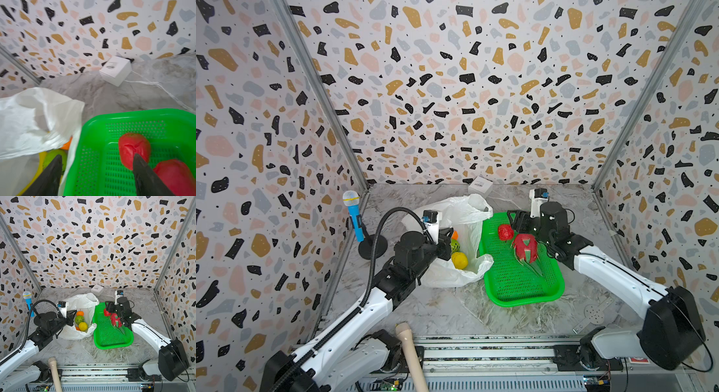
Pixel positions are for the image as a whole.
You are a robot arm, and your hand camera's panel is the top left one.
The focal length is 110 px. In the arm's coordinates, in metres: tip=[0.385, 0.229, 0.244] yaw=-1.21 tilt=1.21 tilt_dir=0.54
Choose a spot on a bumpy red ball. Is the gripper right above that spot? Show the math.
Bumpy red ball: pixel (133, 147)
Where the gripper would land: (139, 181)
Gap right in the picture: about 0.012 m, ignoring height (the point only appears left of the landing spot because of the viewpoint)
Gap up in the picture: about 0.049 m
Picture right, in the arm's axes = (cos(yaw), sin(yaw)) = (cos(-1.21), sin(-1.21)) = (0.353, -0.936)
Picture up, in the arm's axes = (-sin(yaw), cos(yaw)) = (0.936, 0.353)
Move = gap right * picture right + gap up * picture up = 0.012 * (0.353, -0.936) + 0.049 * (0.936, 0.353) = (0.050, 0.006) m
Goal = tip + move = (0.385, 0.229) + (0.050, 0.006) = (0.435, 0.235) m
Length of the move = sqrt(0.050^2 + 0.006^2) = 0.050 m
Lined up (within 0.02 m)? 0.050 >= 0.02, so no
